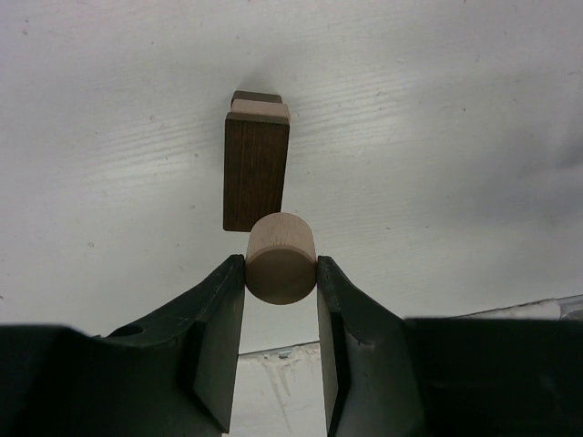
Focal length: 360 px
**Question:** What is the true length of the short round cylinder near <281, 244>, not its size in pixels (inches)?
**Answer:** My estimate is 1.5 inches.

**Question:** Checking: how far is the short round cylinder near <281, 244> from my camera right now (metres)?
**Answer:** Depth: 0.135 metres.

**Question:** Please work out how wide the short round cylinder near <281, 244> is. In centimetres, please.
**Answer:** About 2.8 centimetres.

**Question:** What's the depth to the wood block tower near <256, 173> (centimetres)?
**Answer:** I'd say 17.4 centimetres.

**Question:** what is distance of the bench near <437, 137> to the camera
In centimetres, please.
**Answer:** Roughly 25.6 centimetres from the viewpoint.

